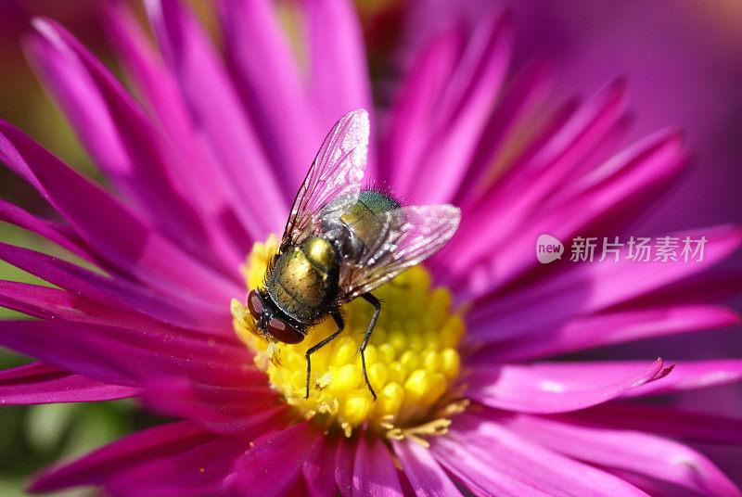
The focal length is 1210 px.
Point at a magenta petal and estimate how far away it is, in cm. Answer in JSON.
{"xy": [557, 383], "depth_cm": 4.7}
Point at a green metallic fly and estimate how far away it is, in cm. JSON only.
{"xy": [342, 243], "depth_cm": 4.4}
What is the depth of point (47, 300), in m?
0.039
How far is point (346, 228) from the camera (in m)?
0.044
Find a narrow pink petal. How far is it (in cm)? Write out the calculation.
Pixel: (120, 134)
Endpoints: (34, 21), (231, 272)
Size in pixels = sqrt((231 - 34)**2 + (272 - 21)**2) = 319 px
Physical size ~ 1.2 cm
Distance = focal length * physical size / size in pixels = 1210 * 1.2 / 319 = 4.6 cm
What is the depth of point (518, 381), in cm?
4.8
